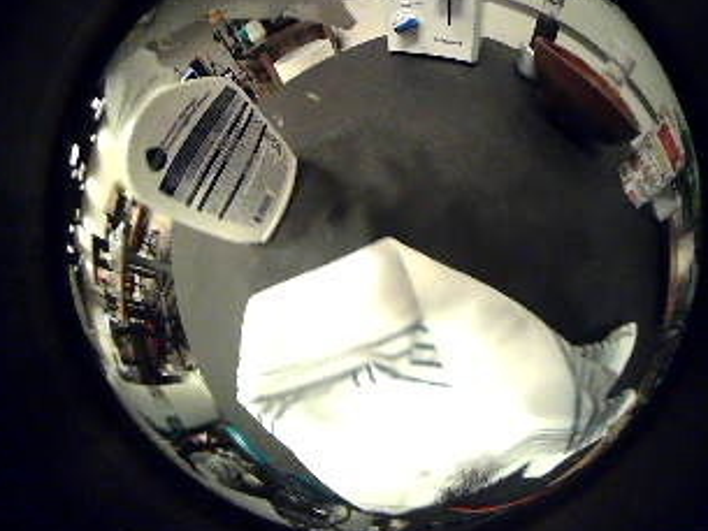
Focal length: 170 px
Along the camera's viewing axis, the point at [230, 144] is three inches out.
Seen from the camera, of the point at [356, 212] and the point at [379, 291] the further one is the point at [356, 212].
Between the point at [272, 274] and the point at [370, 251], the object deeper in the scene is the point at [272, 274].
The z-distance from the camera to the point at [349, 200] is six inches.
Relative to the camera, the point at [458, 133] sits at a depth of five inches.
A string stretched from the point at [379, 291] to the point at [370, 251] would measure one inch.
